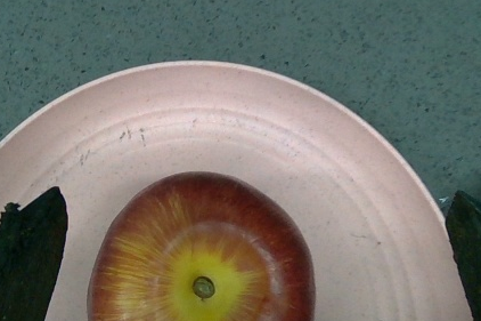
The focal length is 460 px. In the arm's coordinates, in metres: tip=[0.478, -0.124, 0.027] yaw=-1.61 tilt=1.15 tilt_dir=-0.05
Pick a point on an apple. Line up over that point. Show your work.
Apple: at (202, 294)
Spot straight below the gripper: (236, 269)
Gap right in the image: about -0.011 m
Gap up in the image: about -0.006 m
Image right, in the arm's axes = (cos(yaw), sin(yaw)) = (cos(-1.61), sin(-1.61)) = (-0.039, -0.999)
Image up, in the arm's axes = (-sin(yaw), cos(yaw)) = (0.999, -0.039)
Move = gap right * image right + gap up * image up = -0.011 * (-0.039, -0.999) + (-0.006) * (0.999, -0.039) = (-0.006, 0.011) m
Target = tip + move = (0.478, -0.124) + (-0.006, 0.011) = (0.472, -0.113) m
Distance to move = sqrt((-0.006)^2 + 0.011^2) = 0.013 m
Lined up before moving (within 0.02 m)? 0.013 < 0.02, so yes
